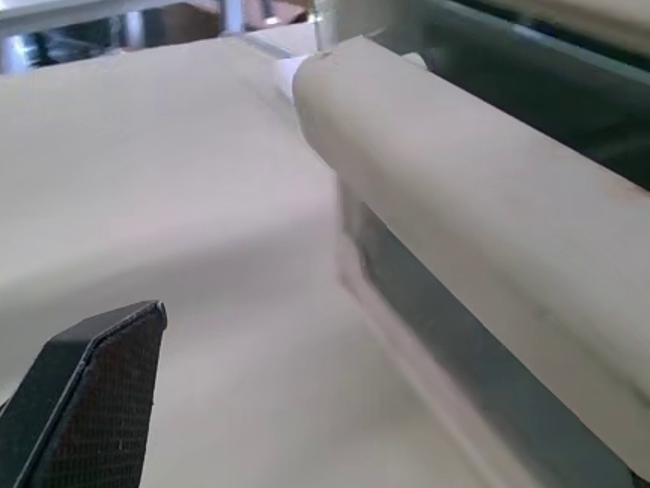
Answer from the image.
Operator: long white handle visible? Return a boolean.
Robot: true
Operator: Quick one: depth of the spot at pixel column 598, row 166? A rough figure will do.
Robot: 4 in
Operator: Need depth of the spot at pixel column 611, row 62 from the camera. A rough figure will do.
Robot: 5 in
